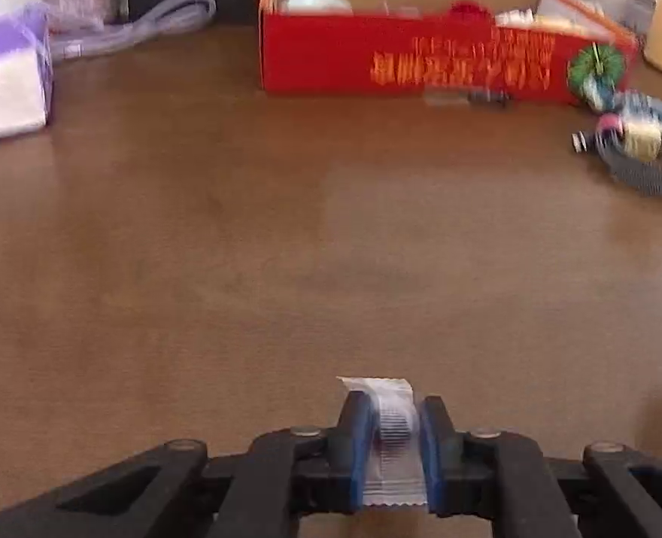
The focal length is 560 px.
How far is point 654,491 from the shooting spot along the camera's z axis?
0.076m

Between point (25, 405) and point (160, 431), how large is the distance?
6.2cm

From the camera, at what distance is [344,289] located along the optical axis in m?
0.260

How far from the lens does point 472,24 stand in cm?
40.3

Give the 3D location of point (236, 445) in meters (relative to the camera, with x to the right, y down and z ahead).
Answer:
(-0.035, 0.063, 0.194)

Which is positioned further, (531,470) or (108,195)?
(108,195)

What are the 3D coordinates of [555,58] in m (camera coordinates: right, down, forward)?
(0.185, -0.179, 0.423)

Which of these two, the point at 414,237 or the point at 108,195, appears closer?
the point at 414,237

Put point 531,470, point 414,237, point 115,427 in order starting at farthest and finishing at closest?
1. point 414,237
2. point 115,427
3. point 531,470

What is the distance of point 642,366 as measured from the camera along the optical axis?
0.732ft

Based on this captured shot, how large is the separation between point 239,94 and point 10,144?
0.188 meters

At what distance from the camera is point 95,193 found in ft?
1.048

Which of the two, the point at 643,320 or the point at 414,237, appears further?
the point at 414,237

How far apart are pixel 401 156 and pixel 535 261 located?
0.401ft

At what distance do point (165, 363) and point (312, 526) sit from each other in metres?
0.091

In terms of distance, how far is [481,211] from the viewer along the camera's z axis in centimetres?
31.4

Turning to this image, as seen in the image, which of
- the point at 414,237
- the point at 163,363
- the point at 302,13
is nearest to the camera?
the point at 163,363

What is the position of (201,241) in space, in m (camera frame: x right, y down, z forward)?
(-0.067, -0.014, 0.284)

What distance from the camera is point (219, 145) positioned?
0.367m

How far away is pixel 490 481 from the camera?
89 millimetres

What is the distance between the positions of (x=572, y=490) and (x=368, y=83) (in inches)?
15.60

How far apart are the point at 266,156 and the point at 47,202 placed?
0.143 metres

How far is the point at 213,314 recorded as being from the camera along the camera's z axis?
0.245 meters
